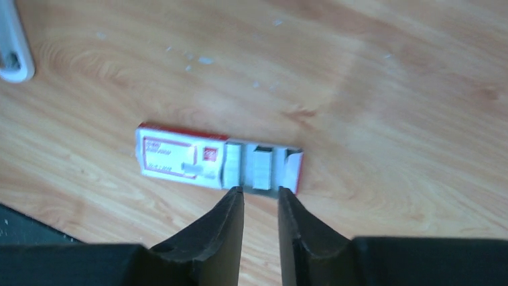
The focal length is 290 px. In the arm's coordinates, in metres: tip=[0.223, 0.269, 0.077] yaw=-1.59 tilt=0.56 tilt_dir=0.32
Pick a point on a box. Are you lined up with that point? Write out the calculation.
Box: pixel (203, 159)
Where the gripper would land: (269, 158)
Offset right in the image: about -0.048 m
Offset up in the image: about -0.002 m
Image right, in the arm's axes = (cos(yaw), sin(yaw)) = (cos(-1.59), sin(-1.59)) = (-0.019, -1.000)
Image up, in the arm's axes = (-sin(yaw), cos(yaw)) = (1.000, -0.019)
Move = offset right * image right + offset up * image up = -0.048 * (-0.019, -1.000) + (-0.002) * (1.000, -0.019) = (-0.001, 0.048) m
Target = tip + move = (0.223, 0.269) + (-0.001, 0.048) = (0.222, 0.317) m
Length of the move = sqrt((-0.001)^2 + 0.048^2) = 0.048 m
Lined up (within 0.02 m)? 0.048 >= 0.02, so no
